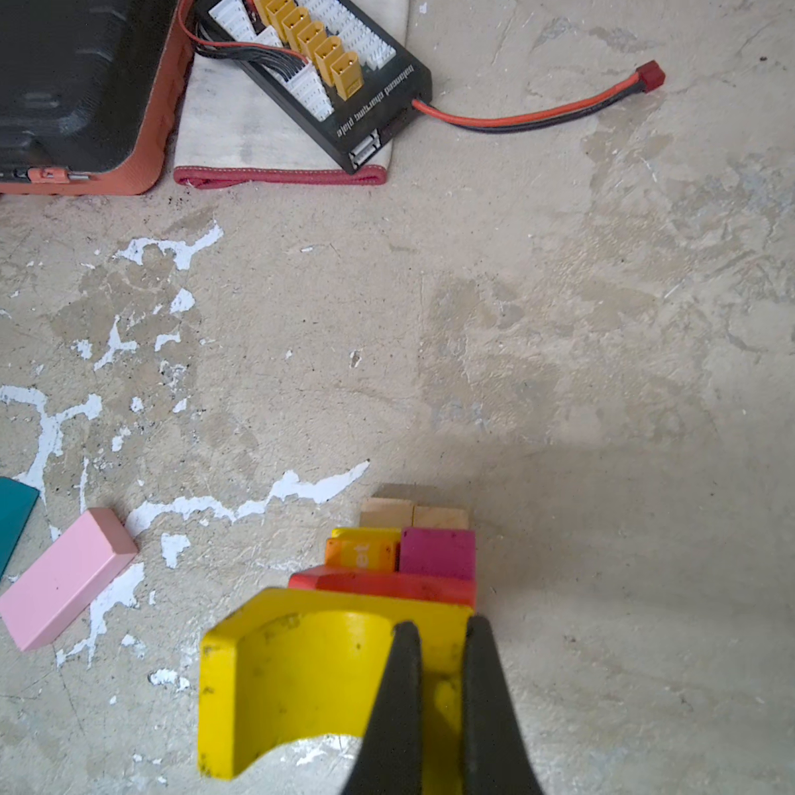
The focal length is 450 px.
Am I right that the pink block near x=77, y=567 is wider than 1 centimeter?
Answer: yes
From the camera's point of view, which is nearer: the yellow arch block near x=293, y=660 or the pink block near x=77, y=567?
Answer: yellow arch block
